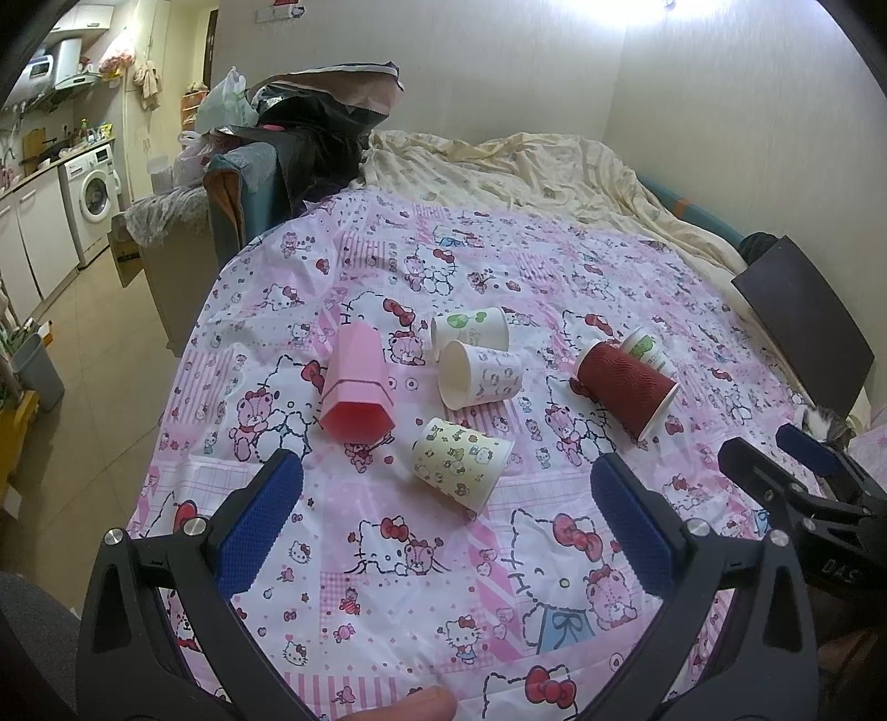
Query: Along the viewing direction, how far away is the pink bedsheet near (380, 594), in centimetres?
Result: 20.1
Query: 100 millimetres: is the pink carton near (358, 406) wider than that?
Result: Nope
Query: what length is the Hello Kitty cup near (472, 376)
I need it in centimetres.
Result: 8.9
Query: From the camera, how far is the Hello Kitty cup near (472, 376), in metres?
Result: 0.324
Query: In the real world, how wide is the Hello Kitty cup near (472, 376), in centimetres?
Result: 5.7
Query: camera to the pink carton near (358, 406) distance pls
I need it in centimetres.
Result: 28.1
